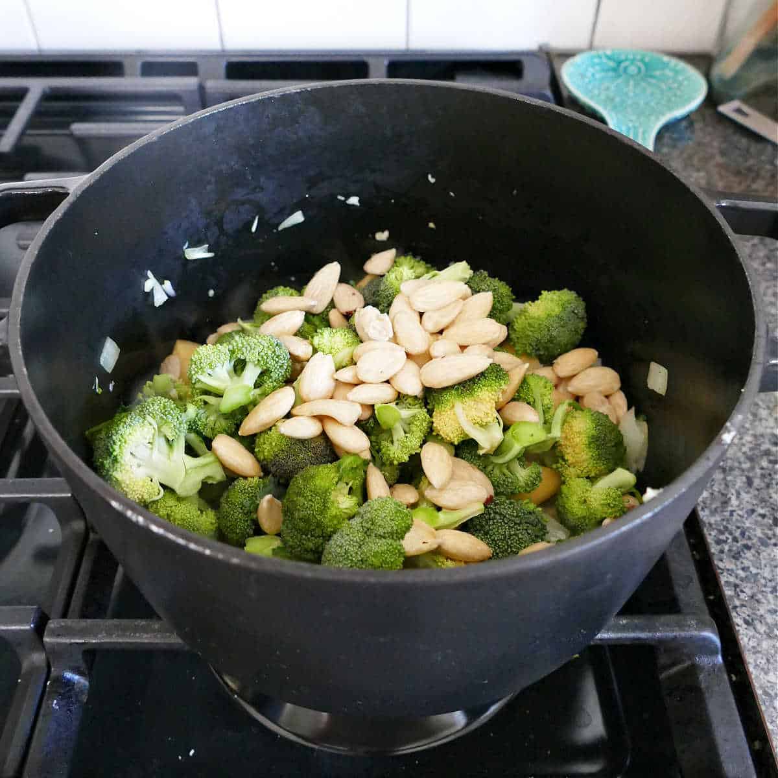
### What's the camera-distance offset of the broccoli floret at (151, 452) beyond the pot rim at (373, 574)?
Roughly 119 millimeters farther from the camera.

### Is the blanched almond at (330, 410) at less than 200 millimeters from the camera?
no

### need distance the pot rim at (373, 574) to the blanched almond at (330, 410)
Close to 140 millimeters.

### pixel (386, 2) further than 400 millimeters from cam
yes

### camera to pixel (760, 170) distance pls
I'd estimate 604 millimeters.

